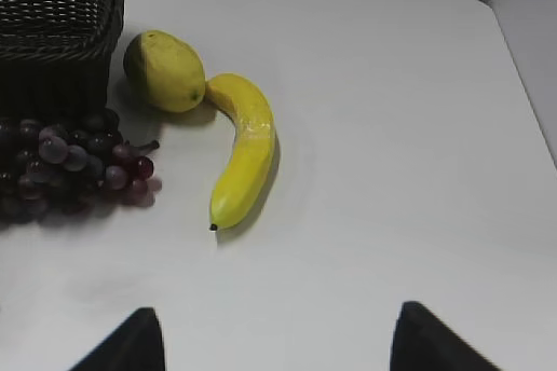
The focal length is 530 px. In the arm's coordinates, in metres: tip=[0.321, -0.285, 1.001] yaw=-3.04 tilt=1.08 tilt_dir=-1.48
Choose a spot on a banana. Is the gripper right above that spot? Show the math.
Banana: pixel (244, 151)
Spot straight below the gripper: below the image
Error right in the image ≈ -0.022 m
Error up in the image ≈ 0.267 m
Image right, in the arm's axes = (cos(yaw), sin(yaw)) = (cos(-3.04), sin(-3.04)) = (-0.995, -0.101)
Image up, in the arm's axes = (-sin(yaw), cos(yaw)) = (0.101, -0.995)
Move = error right × image right + error up × image up = -0.022 × (-0.995, -0.101) + 0.267 × (0.101, -0.995) = (0.049, -0.263) m
Target = tip + move = (0.321, -0.285) + (0.049, -0.263) = (0.370, -0.548) m
Length of the move = √(0.049² + (-0.263)²) = 0.268 m
Lined up (within 0.02 m)? 0.268 ≥ 0.02, so no
